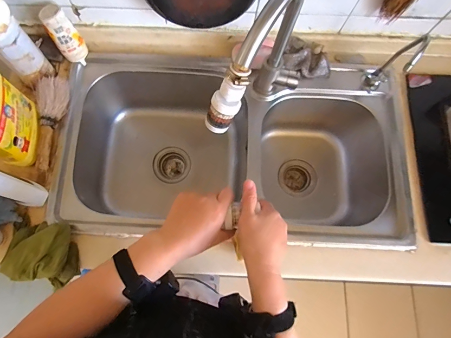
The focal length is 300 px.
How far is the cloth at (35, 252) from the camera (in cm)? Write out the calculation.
Opposite edges: (0, 264), (79, 264)
Real size ≈ 15.9 cm
Size in the image = 79 - 0 = 79 px
Depth = focal length * real size / size in the image = 300 * 15.9 / 79 = 60.4 cm
